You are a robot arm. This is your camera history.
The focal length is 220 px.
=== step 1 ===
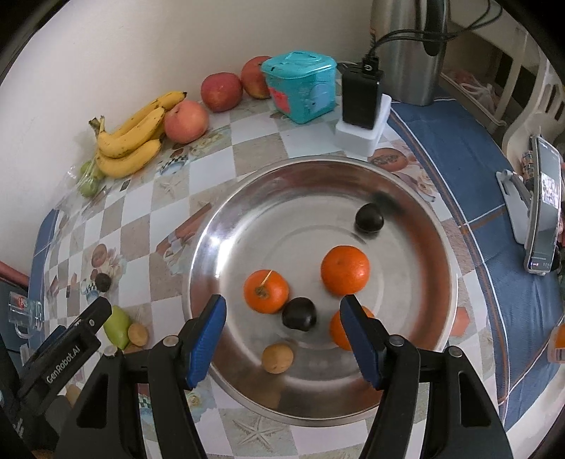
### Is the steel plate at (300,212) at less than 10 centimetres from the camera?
nope

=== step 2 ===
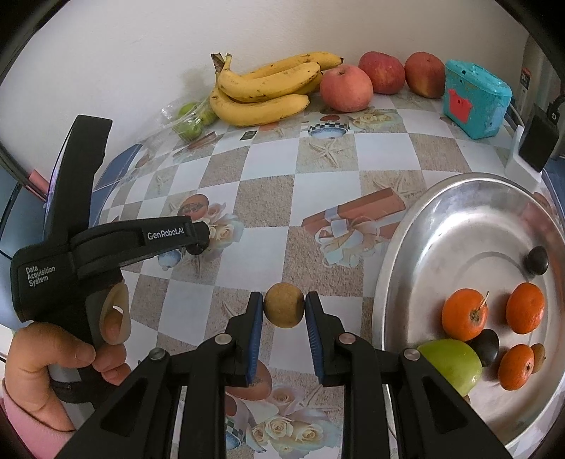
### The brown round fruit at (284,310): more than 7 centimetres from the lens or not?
yep

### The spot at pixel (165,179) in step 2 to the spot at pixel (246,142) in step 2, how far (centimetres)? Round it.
roughly 15 centimetres

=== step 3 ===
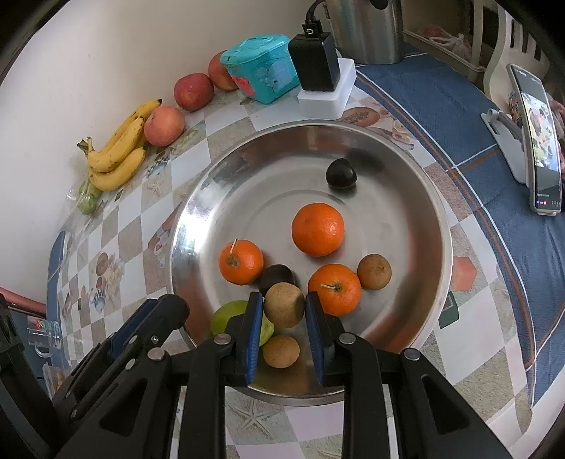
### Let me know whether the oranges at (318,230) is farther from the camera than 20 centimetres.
nope

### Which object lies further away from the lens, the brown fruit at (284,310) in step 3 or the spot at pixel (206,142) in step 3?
The farther one is the spot at pixel (206,142) in step 3.

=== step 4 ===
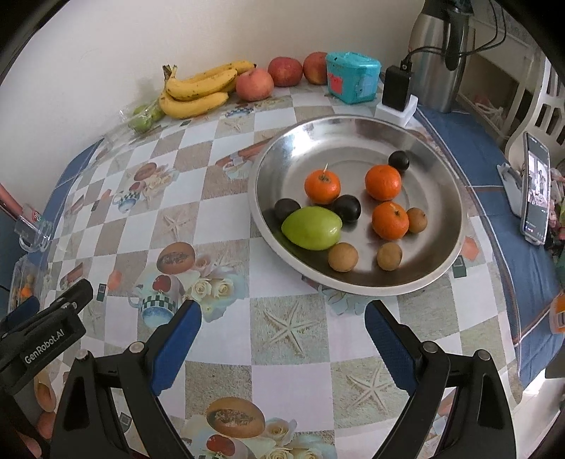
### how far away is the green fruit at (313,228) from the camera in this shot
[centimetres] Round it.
It's about 18 centimetres away.

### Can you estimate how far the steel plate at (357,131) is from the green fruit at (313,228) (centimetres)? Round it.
17 centimetres

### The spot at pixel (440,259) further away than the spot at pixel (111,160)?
nope

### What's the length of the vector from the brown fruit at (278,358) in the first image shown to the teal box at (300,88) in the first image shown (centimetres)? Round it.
Around 28 centimetres, point to point.

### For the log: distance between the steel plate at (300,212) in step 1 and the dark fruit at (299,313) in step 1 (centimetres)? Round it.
Roughly 10 centimetres in a straight line.

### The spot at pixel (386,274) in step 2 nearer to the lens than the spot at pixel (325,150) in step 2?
yep

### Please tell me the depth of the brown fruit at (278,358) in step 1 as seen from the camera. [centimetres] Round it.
That's 15 centimetres.

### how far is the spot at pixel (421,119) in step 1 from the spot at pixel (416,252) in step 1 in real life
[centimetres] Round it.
Estimated: 22 centimetres.

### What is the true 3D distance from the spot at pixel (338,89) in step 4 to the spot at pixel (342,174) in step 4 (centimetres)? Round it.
The distance is about 20 centimetres.

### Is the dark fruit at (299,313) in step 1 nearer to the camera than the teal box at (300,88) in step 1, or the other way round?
The dark fruit.

